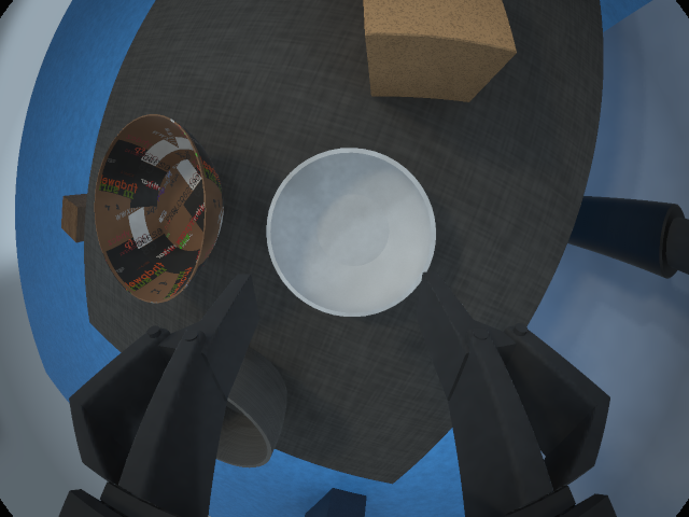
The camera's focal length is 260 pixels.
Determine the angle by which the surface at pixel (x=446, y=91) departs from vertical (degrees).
0
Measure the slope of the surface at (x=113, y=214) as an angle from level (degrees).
70
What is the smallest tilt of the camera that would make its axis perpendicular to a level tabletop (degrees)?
15
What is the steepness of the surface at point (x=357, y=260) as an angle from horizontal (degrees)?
1
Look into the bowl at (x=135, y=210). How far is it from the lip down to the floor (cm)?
6.1
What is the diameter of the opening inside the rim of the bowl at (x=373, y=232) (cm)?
10.4
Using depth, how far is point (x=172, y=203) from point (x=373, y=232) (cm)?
18.5
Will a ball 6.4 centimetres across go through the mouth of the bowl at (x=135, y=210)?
Yep
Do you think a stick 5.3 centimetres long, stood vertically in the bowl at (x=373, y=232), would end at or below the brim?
Nope
